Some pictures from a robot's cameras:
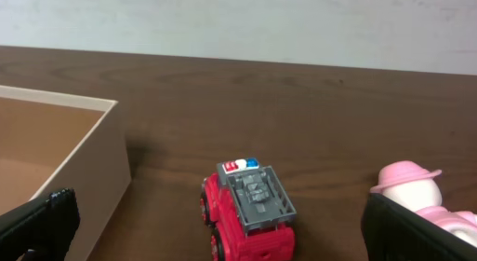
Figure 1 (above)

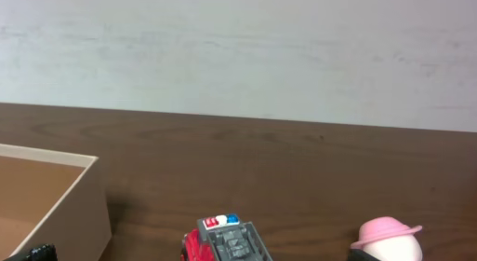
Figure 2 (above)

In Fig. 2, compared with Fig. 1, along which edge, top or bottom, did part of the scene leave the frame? Bottom
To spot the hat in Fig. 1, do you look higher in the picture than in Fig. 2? Yes
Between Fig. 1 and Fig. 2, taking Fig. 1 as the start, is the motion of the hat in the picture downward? Yes
